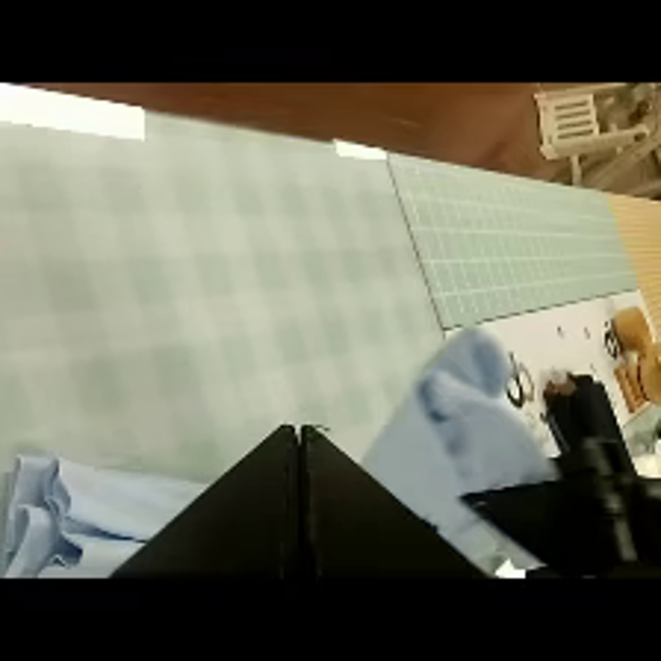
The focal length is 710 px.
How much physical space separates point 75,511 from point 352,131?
1830 millimetres

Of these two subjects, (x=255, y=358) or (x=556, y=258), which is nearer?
(x=255, y=358)

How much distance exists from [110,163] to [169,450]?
0.239 metres

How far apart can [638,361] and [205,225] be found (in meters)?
1.089

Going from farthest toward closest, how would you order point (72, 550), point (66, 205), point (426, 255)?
point (426, 255), point (66, 205), point (72, 550)

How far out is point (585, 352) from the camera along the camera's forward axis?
129.3cm

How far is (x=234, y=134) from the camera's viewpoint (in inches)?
28.06

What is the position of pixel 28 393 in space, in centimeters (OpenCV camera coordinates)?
(-18.7, 3.5, 47.4)

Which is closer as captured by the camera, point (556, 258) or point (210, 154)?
point (210, 154)

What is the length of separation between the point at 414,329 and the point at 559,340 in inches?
17.70

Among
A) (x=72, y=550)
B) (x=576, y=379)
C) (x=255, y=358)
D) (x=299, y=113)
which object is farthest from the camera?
(x=299, y=113)

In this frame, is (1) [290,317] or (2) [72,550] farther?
(1) [290,317]

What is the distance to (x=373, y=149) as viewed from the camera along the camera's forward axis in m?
0.925

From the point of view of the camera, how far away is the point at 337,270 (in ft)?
2.574

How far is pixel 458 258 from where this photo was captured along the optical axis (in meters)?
1.012

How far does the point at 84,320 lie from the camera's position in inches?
20.54

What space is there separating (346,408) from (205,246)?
22.3 centimetres

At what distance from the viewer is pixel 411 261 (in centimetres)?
91.7

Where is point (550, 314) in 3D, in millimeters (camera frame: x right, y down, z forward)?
(414, -48, 1212)

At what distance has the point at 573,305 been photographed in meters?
1.316

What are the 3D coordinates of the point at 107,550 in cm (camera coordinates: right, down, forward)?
(-13.8, 14.4, 48.8)

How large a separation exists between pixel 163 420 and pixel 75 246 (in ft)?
0.488

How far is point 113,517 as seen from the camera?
1.634 ft
